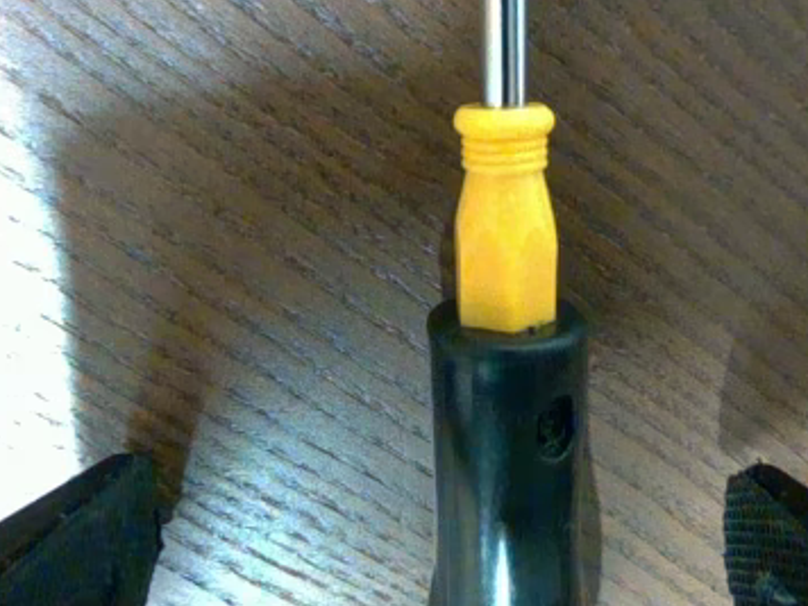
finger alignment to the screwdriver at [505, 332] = Right by 1 cm, then up by 3 cm
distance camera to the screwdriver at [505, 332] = 8 cm
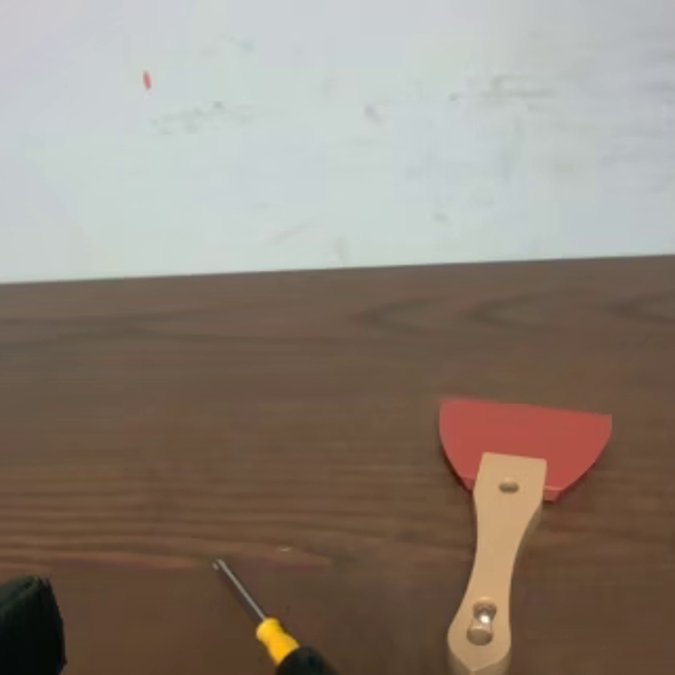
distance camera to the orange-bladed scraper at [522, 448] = 36 cm
